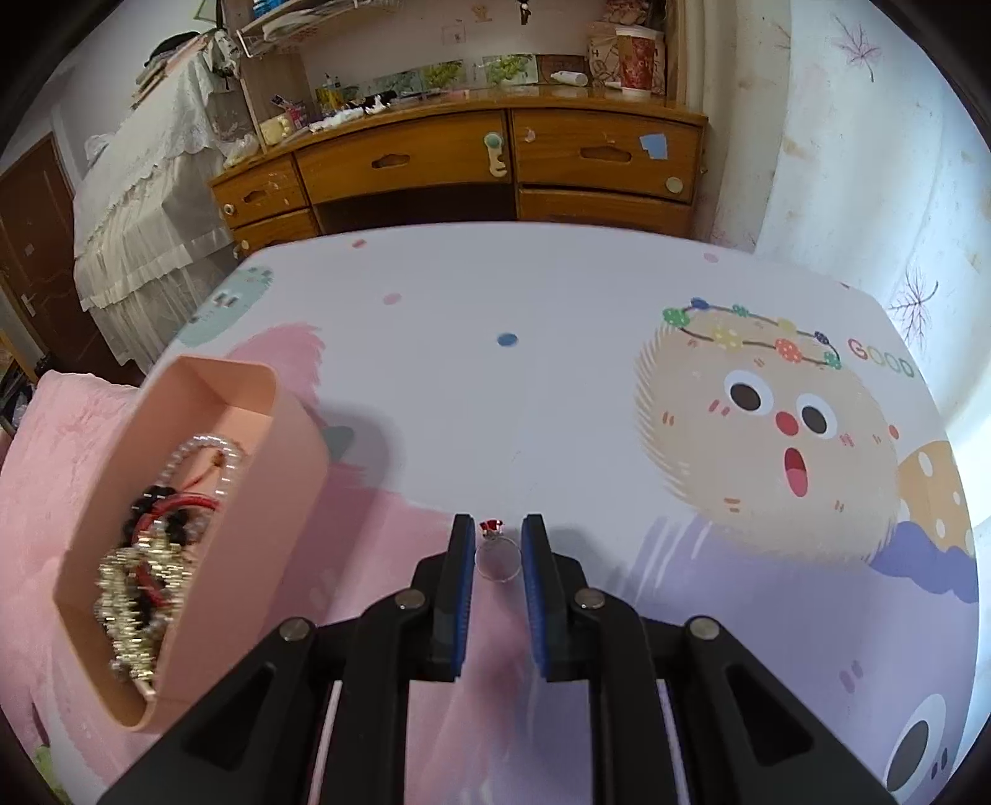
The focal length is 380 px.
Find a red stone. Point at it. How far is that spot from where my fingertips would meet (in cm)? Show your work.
Where the fingertips would meet: pixel (500, 531), depth ≈ 12.9 cm
Red stone: pixel (496, 555), depth ≈ 13.3 cm
Ahead = object depth - fingertip depth = 13.3 - 12.9 = 0.4 cm
Right of the fingertips ≈ -0.2 cm
Down from the fingertips ≈ 1.0 cm
Distance = √(ahead² + right² + down²) = √(0.4² + (-0.2)² + 1.0²) = 1.1 cm
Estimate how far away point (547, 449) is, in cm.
15.7
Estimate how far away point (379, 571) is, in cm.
13.3
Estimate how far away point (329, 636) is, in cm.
6.9
